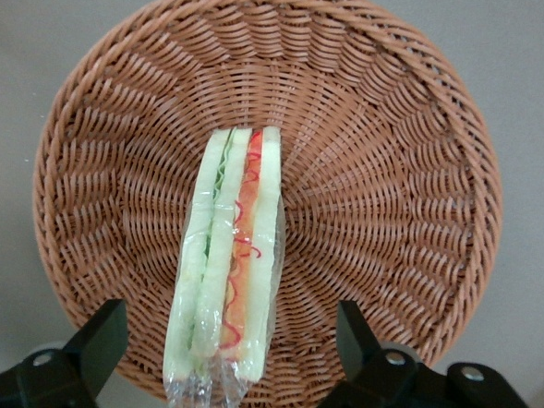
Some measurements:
The distance separating the basket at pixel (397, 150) from the fingertips is 0.159 m.
Distance from the claw tips to the sandwich is estimated at 0.032 m.
